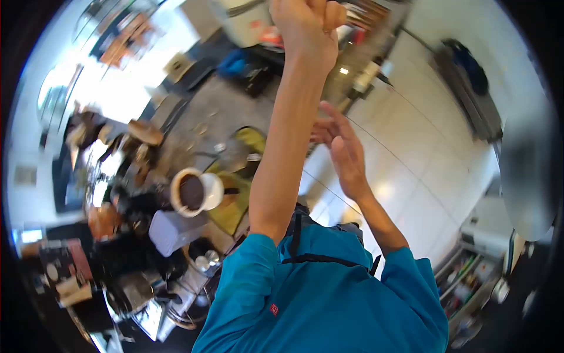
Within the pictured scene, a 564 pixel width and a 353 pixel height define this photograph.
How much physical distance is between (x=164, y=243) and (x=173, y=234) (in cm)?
4.6

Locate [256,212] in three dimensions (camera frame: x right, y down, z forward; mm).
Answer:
(-39, 48, 254)

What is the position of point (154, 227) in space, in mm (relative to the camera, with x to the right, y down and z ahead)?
(-366, 135, 401)

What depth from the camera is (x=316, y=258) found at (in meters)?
0.46

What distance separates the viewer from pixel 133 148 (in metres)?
0.54

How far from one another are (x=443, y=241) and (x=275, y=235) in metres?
2.02

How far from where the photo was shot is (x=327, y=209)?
4.808ft

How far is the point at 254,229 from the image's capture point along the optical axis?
0.26 meters

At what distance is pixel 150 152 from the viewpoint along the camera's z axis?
64.6 cm

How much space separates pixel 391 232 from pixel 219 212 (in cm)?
51.9

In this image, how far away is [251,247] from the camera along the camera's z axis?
0.25 m

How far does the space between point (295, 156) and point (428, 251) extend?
189.8 cm

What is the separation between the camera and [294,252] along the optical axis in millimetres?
496

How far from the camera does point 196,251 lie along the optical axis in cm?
57.6

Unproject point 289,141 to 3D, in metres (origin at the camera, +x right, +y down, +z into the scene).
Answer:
(0.006, -0.041, 0.196)

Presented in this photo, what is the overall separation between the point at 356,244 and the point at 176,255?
646 mm

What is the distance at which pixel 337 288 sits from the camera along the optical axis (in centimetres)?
26.1

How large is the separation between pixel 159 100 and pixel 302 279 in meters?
0.93
